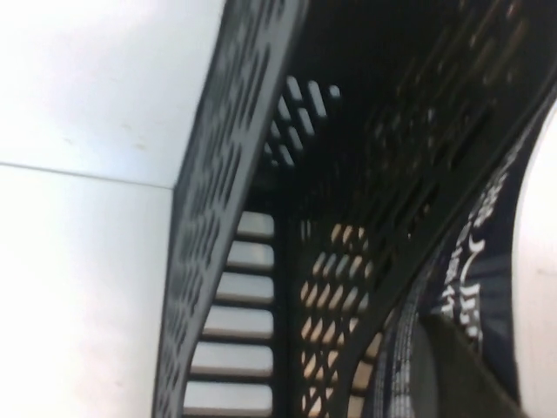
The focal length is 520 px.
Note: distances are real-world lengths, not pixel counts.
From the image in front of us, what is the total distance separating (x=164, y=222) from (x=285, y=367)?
14.6 cm

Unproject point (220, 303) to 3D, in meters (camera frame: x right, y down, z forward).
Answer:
(-0.041, 0.065, 0.391)

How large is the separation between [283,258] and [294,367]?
86 mm

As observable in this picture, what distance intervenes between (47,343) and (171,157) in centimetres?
16.0

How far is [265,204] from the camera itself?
427 millimetres

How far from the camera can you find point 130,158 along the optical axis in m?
0.403

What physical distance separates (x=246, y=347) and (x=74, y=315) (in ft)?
0.402

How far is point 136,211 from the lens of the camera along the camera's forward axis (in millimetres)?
413

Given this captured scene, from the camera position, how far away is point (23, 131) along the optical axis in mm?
372

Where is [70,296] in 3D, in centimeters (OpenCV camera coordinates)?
(-14.4, 5.6, 37.0)

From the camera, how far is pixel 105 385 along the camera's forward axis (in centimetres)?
35.5

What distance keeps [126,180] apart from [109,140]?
4.1 cm

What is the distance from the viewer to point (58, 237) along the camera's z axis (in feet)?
1.259

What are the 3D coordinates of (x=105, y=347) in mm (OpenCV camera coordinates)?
(-117, 91, 364)

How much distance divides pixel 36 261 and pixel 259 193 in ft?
0.559

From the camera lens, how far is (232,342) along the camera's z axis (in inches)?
15.04

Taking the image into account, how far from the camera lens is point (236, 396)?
0.372m

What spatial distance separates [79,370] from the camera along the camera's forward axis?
1.159 feet
